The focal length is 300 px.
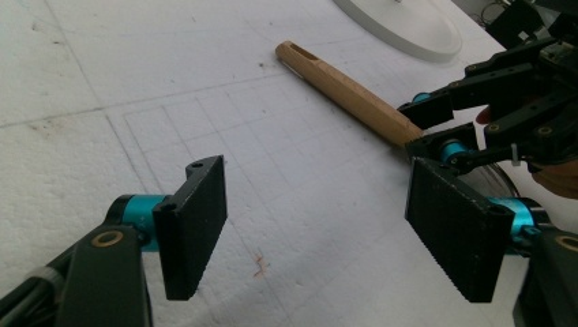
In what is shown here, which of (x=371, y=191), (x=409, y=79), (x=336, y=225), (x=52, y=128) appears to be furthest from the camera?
(x=409, y=79)

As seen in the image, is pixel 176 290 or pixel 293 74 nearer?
pixel 176 290

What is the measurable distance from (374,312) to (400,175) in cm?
9.6

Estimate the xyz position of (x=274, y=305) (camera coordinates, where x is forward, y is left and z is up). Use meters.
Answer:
(0.125, 0.006, -0.060)

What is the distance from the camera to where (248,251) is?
133mm

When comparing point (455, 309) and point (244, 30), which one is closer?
point (455, 309)

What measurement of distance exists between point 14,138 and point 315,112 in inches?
6.19

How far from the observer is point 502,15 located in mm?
2256

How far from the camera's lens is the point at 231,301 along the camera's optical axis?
0.119 meters

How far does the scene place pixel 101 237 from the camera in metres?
0.064

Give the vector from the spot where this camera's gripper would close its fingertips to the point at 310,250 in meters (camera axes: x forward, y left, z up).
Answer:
(0.032, -0.001, -0.035)

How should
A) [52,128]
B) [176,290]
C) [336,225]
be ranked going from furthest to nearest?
[336,225], [52,128], [176,290]

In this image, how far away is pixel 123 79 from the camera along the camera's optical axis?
15.6 centimetres

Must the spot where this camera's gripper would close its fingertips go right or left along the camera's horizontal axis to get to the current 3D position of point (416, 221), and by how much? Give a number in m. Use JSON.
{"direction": "right", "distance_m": 0.034}

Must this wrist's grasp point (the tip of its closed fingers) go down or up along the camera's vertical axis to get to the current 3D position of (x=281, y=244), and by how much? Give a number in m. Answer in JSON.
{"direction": "down", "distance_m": 0.031}

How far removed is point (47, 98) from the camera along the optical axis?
13.4 cm

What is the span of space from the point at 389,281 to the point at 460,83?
15.0 cm

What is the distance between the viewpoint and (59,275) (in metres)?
0.060

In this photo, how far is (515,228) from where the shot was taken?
0.074 m

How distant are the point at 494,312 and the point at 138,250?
0.198 metres

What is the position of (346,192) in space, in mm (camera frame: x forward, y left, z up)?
(175, -34, -17)

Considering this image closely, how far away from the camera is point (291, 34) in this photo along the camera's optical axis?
0.808 ft

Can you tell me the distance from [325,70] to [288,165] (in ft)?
0.271

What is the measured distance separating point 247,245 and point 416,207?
74 mm

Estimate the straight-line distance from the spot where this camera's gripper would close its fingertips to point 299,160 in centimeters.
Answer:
6.2

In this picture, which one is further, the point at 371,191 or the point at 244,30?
the point at 244,30

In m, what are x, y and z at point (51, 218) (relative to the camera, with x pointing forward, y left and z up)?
(0.110, 0.089, -0.021)
